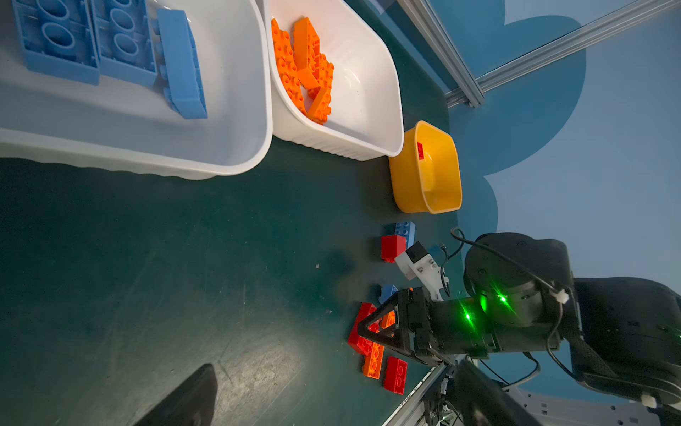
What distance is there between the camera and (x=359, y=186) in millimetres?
386

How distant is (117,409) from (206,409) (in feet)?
0.49

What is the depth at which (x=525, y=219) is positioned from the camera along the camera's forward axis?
0.69 meters

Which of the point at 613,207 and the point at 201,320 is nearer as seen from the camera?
the point at 201,320

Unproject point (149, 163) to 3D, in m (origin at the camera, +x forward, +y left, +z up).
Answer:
(0.136, 0.107, 0.034)

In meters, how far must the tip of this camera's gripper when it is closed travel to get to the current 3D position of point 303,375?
0.22

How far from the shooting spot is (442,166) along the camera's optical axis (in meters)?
0.60

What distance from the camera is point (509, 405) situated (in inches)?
2.72

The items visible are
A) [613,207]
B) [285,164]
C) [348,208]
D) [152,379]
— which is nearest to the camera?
[152,379]

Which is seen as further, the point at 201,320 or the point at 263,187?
the point at 263,187

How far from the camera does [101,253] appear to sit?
0.546 ft

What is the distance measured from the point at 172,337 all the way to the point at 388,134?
36.3cm

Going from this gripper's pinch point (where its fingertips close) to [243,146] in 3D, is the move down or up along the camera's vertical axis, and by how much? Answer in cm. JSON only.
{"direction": "up", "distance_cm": 11.5}

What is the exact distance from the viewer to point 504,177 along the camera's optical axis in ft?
2.35

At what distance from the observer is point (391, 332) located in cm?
30.0

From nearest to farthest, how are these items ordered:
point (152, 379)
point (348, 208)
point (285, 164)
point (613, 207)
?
point (152, 379) < point (285, 164) < point (348, 208) < point (613, 207)

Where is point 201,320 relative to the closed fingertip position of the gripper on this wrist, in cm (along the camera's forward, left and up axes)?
(11.3, 11.8, -2.6)

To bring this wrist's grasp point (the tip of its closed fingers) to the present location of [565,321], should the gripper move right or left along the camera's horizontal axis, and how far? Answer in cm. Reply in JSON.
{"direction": "right", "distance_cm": 17.7}

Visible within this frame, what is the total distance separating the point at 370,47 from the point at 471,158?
0.57 m

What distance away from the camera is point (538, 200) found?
26.27 inches

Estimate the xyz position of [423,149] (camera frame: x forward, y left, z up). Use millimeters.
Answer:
(576, -211, 173)

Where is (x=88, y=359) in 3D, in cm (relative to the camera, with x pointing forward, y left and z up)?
(15.8, 16.5, -8.2)

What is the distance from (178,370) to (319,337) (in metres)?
0.15

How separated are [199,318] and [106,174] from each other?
0.411 ft

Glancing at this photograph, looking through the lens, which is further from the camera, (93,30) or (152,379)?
(152,379)

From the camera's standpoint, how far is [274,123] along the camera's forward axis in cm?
25.3

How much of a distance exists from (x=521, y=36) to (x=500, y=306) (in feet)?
2.42
